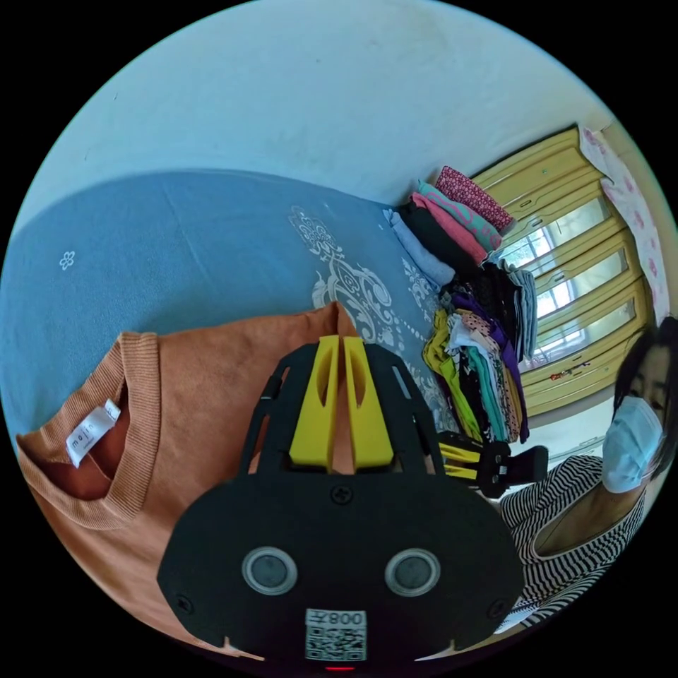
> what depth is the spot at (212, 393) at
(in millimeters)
183 millimeters or so.
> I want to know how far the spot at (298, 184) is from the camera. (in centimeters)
Looks like 48.0 centimeters.
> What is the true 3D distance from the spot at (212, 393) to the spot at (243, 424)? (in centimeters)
About 5.0 centimeters, straight-line.
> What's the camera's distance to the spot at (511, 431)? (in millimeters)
About 526 millimeters from the camera.
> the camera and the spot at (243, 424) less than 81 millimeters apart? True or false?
false
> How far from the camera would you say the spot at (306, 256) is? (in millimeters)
About 388 millimeters from the camera.
